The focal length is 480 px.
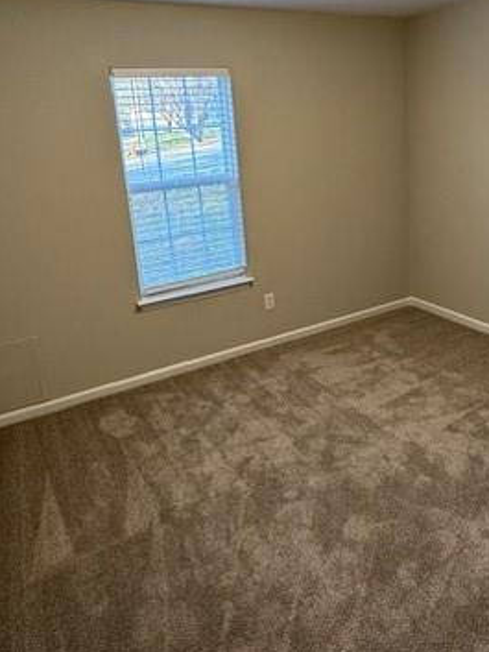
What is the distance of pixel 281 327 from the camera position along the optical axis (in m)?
3.66

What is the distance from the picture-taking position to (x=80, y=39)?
2.49 metres

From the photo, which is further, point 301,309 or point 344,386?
point 301,309

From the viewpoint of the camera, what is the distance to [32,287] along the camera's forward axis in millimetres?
2800

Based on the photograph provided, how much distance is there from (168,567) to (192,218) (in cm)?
195

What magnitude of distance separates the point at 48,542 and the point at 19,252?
1.47 meters

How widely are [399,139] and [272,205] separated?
1263 millimetres

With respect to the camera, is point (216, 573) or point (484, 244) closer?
point (216, 573)

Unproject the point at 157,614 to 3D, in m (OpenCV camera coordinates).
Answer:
(-0.28, 0.91, 1.78)

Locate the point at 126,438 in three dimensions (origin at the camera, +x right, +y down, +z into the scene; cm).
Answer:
(-62, 56, 274)

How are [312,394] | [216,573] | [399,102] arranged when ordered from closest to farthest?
[216,573] → [312,394] → [399,102]

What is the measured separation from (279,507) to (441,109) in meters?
2.87

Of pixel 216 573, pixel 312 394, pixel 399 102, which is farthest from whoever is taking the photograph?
pixel 399 102

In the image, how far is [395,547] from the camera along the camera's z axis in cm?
192

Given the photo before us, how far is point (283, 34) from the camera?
297cm

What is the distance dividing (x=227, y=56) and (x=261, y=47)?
261mm

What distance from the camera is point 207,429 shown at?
2.75m

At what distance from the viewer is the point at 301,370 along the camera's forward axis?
3.25 m

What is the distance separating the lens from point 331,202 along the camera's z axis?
351cm

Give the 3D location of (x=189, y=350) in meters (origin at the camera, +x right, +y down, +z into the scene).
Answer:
(-0.37, 0.13, 3.37)

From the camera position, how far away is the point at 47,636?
176 cm

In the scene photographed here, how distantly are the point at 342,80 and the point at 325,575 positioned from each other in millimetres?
3012

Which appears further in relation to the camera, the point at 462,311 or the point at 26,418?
the point at 462,311
